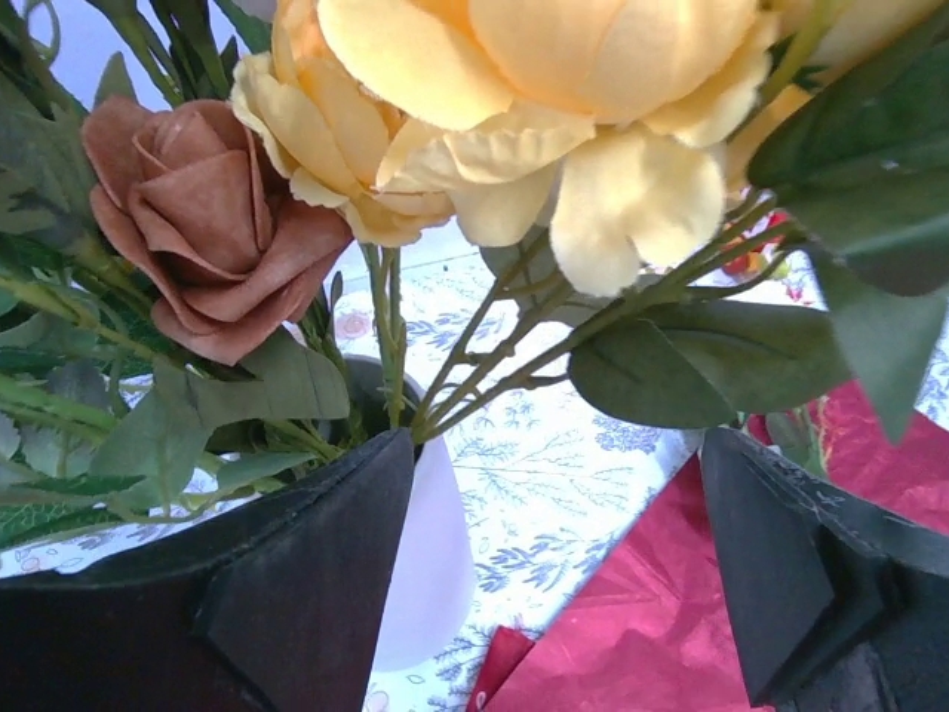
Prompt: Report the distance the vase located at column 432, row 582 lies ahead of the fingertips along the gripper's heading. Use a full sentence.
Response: For the fingertips to be even with the vase located at column 432, row 582, the arm must advance 3.4 cm.

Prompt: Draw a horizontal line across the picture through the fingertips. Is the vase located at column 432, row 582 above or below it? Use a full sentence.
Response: In the picture, the vase located at column 432, row 582 is below the fingertips.

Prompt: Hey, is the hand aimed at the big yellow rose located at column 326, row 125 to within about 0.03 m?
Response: no

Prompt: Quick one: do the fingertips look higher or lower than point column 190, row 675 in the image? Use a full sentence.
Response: The fingertips are higher in the image.

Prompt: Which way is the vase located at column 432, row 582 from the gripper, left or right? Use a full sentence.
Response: Compared with the jaws, the vase located at column 432, row 582 is off to the left.

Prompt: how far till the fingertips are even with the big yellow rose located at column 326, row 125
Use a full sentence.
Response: Along the gripper's pointing direction, the big yellow rose located at column 326, row 125 lies ahead of the fingertips by 1.8 cm.

